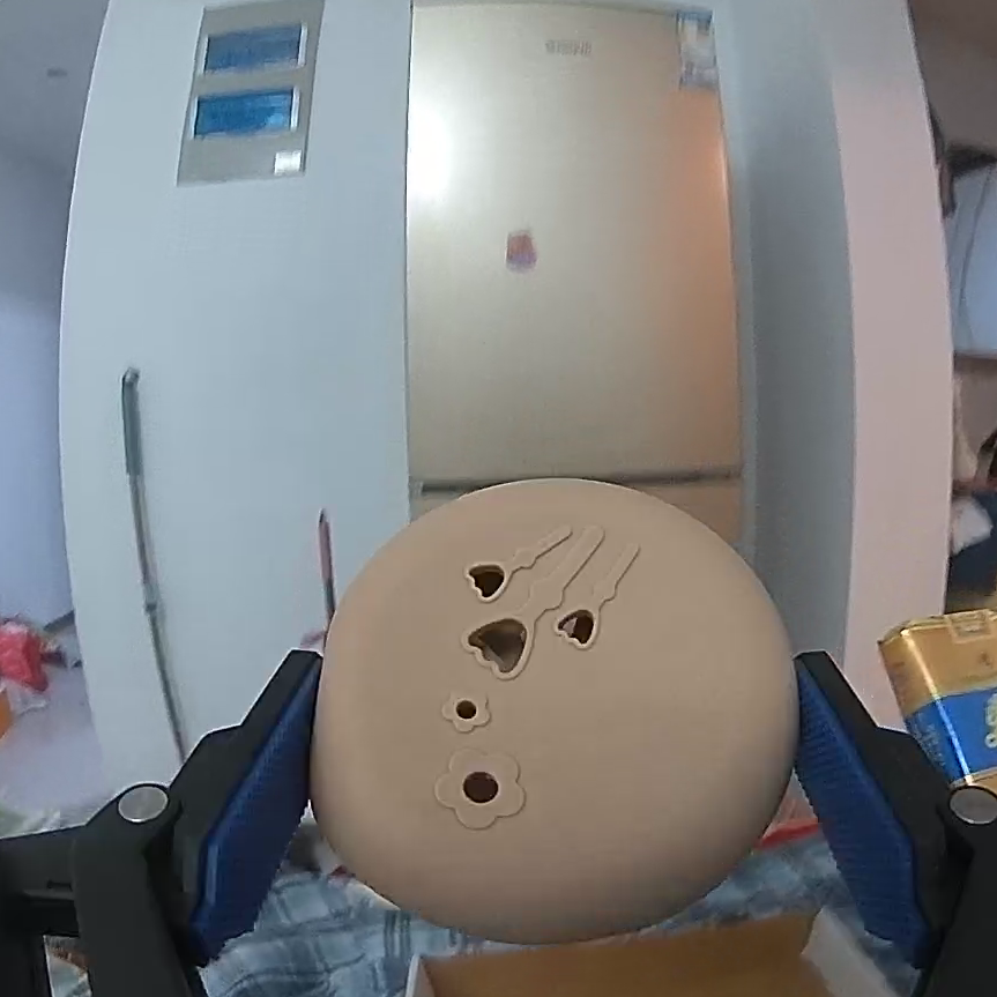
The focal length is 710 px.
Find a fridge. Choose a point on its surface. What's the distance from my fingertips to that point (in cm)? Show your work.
Where the fingertips would meet: pixel (557, 654), depth ≈ 13.1 cm
Fridge: pixel (568, 220), depth ≈ 104.8 cm
Forward = object depth − fingertip depth = 104.8 − 13.1 = 91.7 cm
Right of the fingertips ≈ 1.5 cm
Down from the fingertips ≈ -41.9 cm
Straight-line distance = √(forward² + right² + down²) = √(91.7² + 1.5² + (-41.9)²) = 100.8 cm
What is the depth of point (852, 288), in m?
1.20
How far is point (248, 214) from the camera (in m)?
1.46
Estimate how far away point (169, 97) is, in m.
1.40
